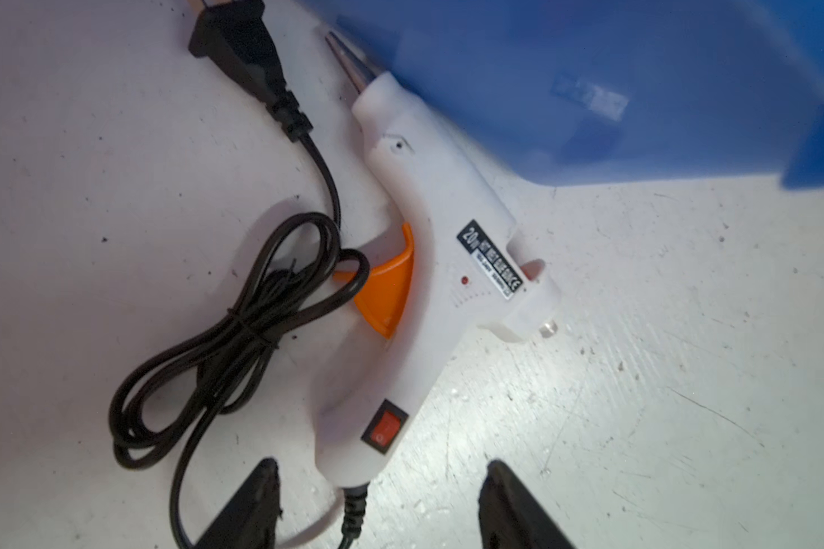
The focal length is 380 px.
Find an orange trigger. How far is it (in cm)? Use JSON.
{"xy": [383, 297], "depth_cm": 13.8}
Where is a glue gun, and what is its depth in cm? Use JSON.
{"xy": [453, 285], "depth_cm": 13.2}
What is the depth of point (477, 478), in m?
0.156
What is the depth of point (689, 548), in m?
0.172
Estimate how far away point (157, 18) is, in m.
0.134
